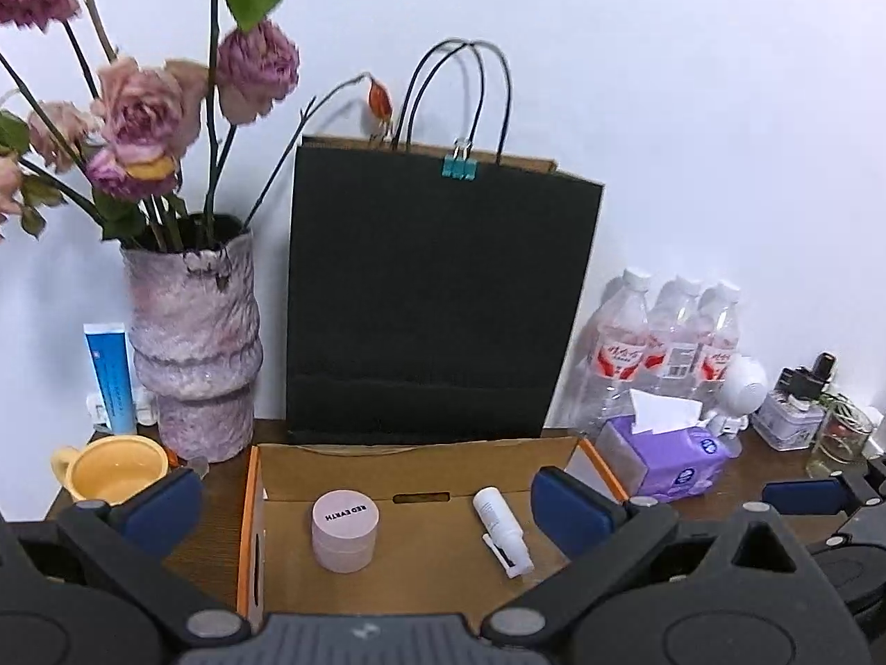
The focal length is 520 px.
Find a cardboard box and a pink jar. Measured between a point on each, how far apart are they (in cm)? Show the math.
Cardboard box: at (251, 524), depth ≈ 37.8 cm
Pink jar: at (345, 531), depth ≈ 40.3 cm
Difference in the image plane ≈ 7.3 cm
Depth difference = 40.3 - 37.8 = 2.5 cm
Total distance = sqrt(difference in the image plane^2 + depth difference^2) = sqrt(7.3^2 + 2.5^2) = 7.7 cm
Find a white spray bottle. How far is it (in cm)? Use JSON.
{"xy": [501, 529], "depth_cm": 44.7}
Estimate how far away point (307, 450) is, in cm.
46.7
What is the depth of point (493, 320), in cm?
44.6
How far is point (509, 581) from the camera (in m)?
0.422
